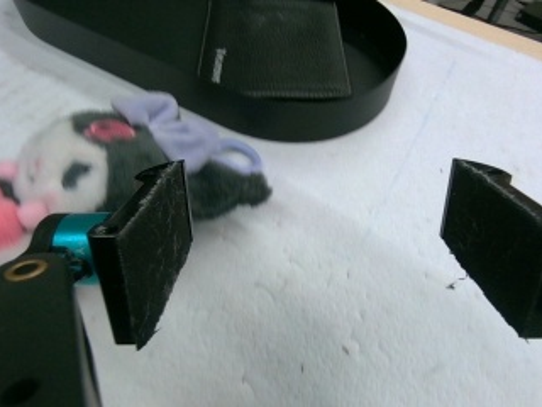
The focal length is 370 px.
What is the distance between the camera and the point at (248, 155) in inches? ~8.2 inches
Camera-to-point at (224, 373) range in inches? ~5.7 inches
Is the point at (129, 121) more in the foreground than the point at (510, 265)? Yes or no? no
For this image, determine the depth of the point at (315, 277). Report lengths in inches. ~6.7 inches
